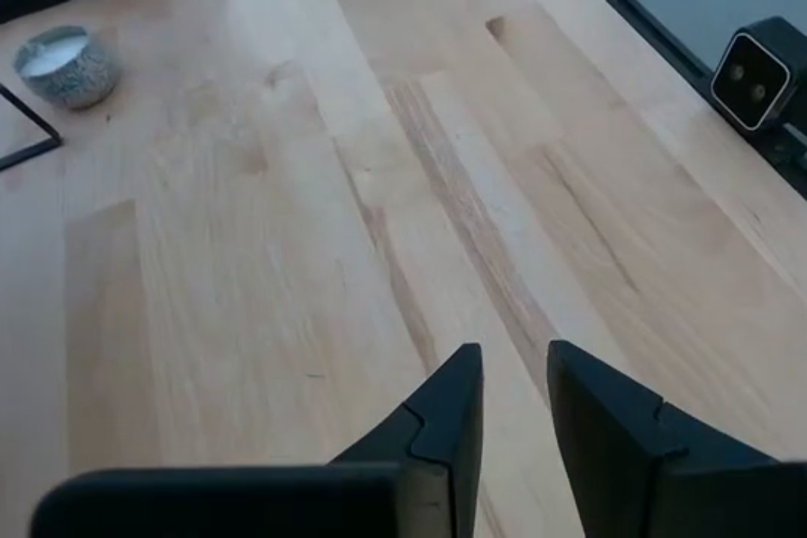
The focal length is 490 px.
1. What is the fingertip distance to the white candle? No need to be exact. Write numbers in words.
forty-five centimetres
